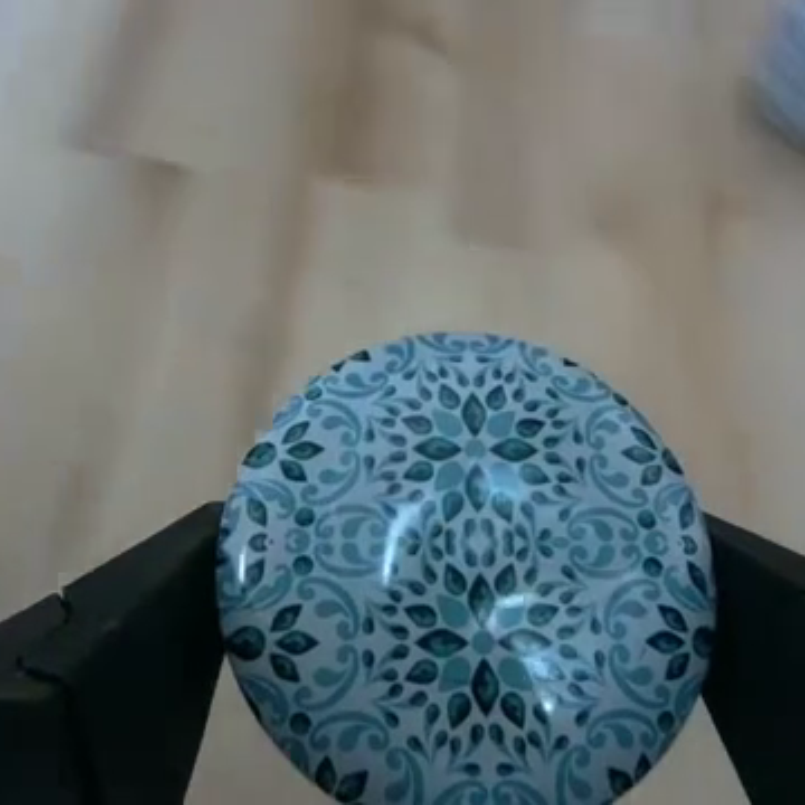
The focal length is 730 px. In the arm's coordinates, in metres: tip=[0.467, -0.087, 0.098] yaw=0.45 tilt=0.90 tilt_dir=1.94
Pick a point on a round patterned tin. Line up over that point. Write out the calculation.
Round patterned tin: pixel (461, 562)
Spot straight below the gripper: (453, 536)
Error right in the image: about -0.004 m
Error up in the image: about -0.013 m
Image right, in the arm's axes = (cos(yaw), sin(yaw)) = (cos(0.45), sin(0.45)) = (0.900, 0.435)
Image up, in the arm's axes = (-sin(yaw), cos(yaw)) = (-0.435, 0.900)
Move = error right * image right + error up * image up = -0.004 * (0.900, 0.435) + (-0.013) * (-0.435, 0.900) = (0.002, -0.013) m
Target = tip + move = (0.467, -0.087) + (0.002, -0.013) = (0.469, -0.100) m
Length of the move = sqrt(0.002^2 + (-0.013)^2) = 0.013 m
Already lined up (within 0.02 m)? 0.013 < 0.02, so yes
